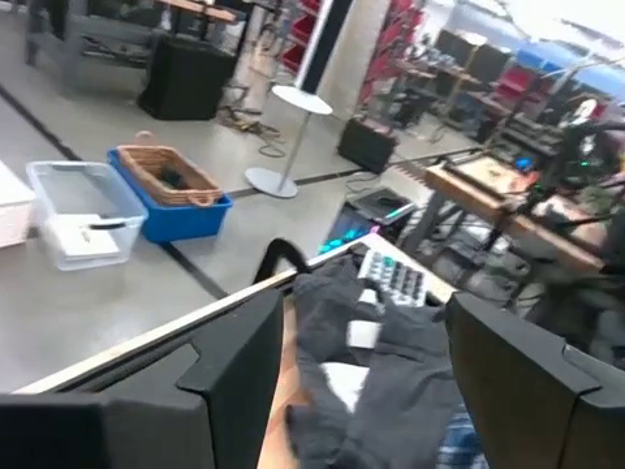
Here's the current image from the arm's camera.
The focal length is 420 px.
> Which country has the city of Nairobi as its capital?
Kenya
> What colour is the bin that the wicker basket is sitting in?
The bin is blue.
> Where along the depth axis is the spot near column 393, row 276, counting from the camera?
30.8 inches, roughly.
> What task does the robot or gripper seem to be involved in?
Handling or folding clothes
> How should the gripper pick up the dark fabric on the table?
Pinch a fold or edge and lift gently
